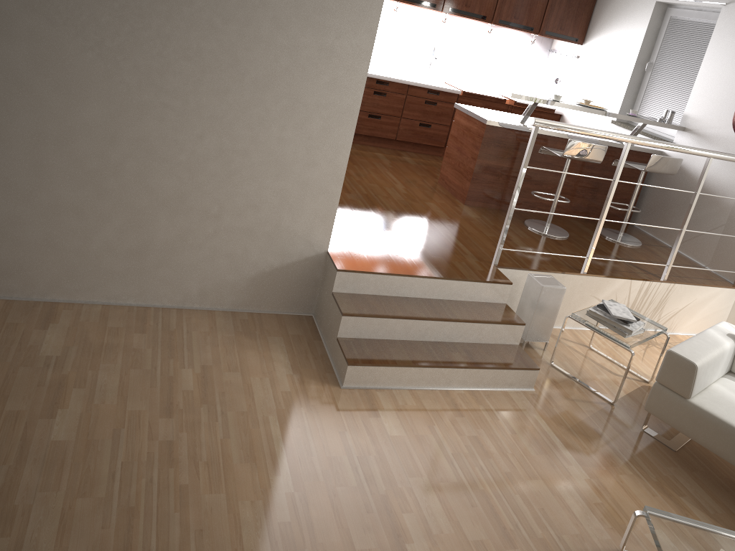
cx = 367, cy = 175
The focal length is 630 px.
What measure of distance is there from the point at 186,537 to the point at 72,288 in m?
1.75

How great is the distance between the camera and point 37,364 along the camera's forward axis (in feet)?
9.81

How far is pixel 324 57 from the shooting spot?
11.6 feet

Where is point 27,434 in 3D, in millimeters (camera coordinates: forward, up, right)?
(2567, -1060, -1388)

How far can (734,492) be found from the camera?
10.7ft

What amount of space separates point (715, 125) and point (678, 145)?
136cm

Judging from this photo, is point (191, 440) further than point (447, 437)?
No

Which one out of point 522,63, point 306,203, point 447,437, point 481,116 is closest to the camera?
point 447,437

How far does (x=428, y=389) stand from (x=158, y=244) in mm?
1733

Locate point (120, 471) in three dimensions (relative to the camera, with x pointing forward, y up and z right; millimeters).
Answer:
(2493, -1177, -981)

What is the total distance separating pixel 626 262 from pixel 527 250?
0.90 metres

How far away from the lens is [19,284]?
11.3 feet

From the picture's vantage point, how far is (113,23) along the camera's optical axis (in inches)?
125

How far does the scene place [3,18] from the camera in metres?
3.02

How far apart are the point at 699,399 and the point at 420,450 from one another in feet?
5.01

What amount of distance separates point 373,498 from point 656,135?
15.7 feet

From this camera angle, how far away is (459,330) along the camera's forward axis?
149 inches

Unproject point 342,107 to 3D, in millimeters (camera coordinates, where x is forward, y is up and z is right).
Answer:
(3646, 393, -148)

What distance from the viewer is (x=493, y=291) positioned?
13.4ft

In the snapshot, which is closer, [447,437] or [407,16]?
[447,437]

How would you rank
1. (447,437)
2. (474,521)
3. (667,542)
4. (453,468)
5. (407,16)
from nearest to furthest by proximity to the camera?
(667,542)
(474,521)
(453,468)
(447,437)
(407,16)

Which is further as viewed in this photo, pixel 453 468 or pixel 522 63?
pixel 522 63

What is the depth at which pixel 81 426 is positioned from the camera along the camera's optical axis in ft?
8.78
